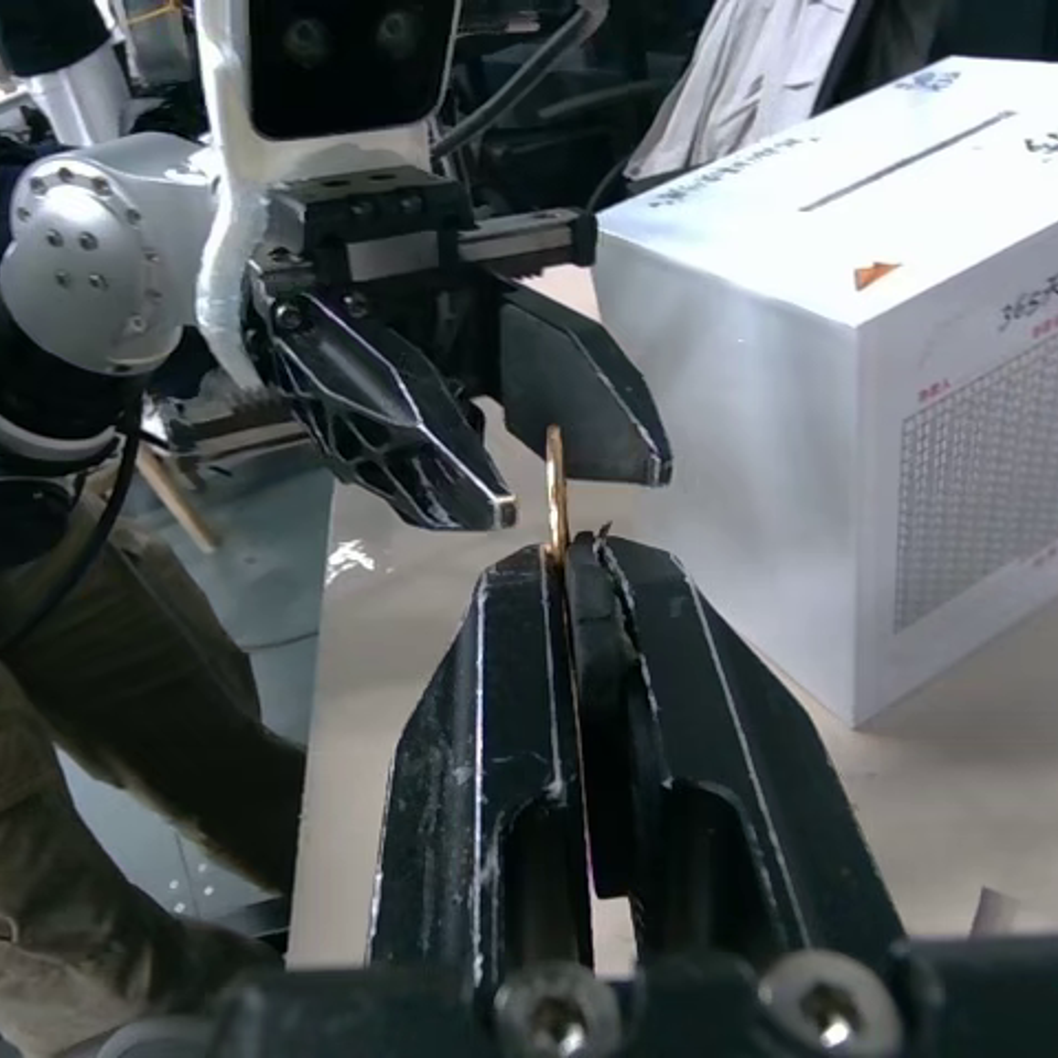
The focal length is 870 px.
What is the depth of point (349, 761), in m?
0.328
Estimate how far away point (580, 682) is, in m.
0.073
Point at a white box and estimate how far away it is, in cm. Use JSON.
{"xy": [920, 441], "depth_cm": 23.4}
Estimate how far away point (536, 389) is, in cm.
17.5
